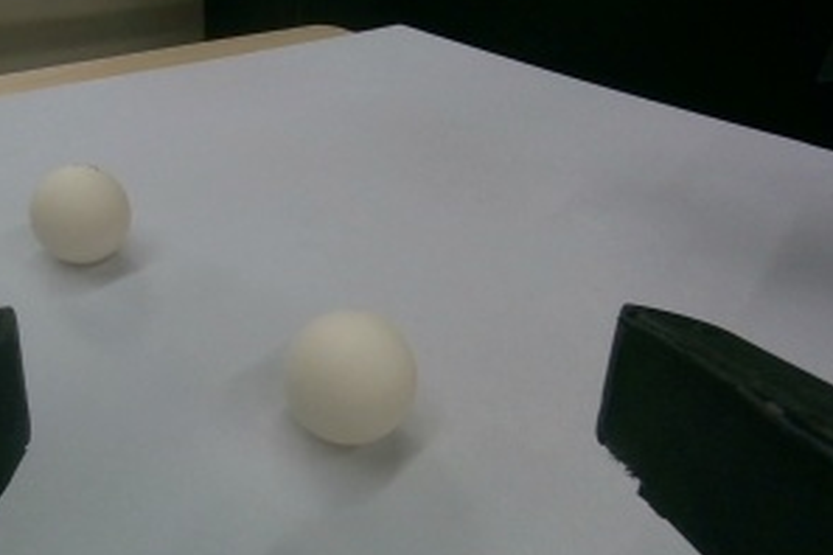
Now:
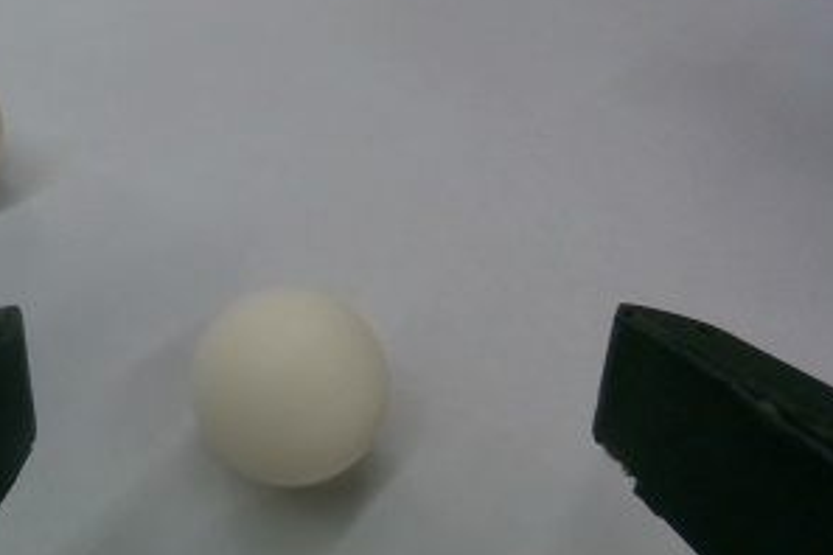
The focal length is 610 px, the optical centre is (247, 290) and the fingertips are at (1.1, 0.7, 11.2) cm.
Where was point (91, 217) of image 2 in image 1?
[193, 280]
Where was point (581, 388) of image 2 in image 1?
[582, 405]
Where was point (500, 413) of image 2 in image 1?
[507, 415]
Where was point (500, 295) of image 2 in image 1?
[509, 338]
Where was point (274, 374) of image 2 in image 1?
[342, 358]
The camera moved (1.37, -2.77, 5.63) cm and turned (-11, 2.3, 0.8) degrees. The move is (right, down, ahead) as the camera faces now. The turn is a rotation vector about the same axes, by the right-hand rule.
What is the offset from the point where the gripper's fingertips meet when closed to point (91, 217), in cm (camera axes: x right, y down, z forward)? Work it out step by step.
Match in image 1: (193, 280)
Lens distortion: small
Without the rotation = (193, 280) rotated by (11, -2.3, -0.8) degrees = (166, 162)
Parallax in x = 166 - 91 = 75 px
Pixels from centre = 166 - 247 = -81 px
Depth = (focal length * move right - pixels from centre * move ahead) / parallax = (610 * 1.37 - (-81) * 5.63) / 75 = (835.7 - (-456.03)) / 75 = 1291.73 / 75 = 17.2 cm
Right of the camera = (x - centre x) * depth / focal length = (91 - 247) * 17.2 / 610 = -4.4 cm
Down from the camera = (y - centre y) * depth / focal length = (217 - 290) * 17.2 / 610 = -2.1 cm
From the fingertips = (right, down, depth) - fingertips = (-4.4, -2.1, 17.2) - (1.1, 0.7, 11.2) = (-5.5, -2.8, 6.0) cm
Between the fingers? no
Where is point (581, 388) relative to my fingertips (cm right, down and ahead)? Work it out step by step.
Match in image 1: (582, 405)
Lens distortion: small
Without the rotation = (582, 405) rotated by (11, -2.3, -0.8) degrees = (546, 281)
Parallax in y = 281 - 388 = -107 px
Pixels from centre = 281 - 290 = -9 px
Depth = (focal length * move down - pixels from centre * move ahead) / parallax = (610 * (-2.77) - (-9) * 5.63) / (-107) = (-1689.7 - (-50.67)) / (-107) = -1639.03 / (-107) = 15.3 cm
Right of the camera = (x - centre x) * depth / focal length = (581 - 247) * 15.3 / 610 = 8.4 cm
Down from the camera = (y - centre y) * depth / focal length = (388 - 290) * 15.3 / 610 = 2.5 cm
From the fingertips = (right, down, depth) - fingertips = (8.4, 2.5, 15.3) - (1.1, 0.7, 11.2) = (7.3, 1.8, 4.1) cm
Between the fingers? no
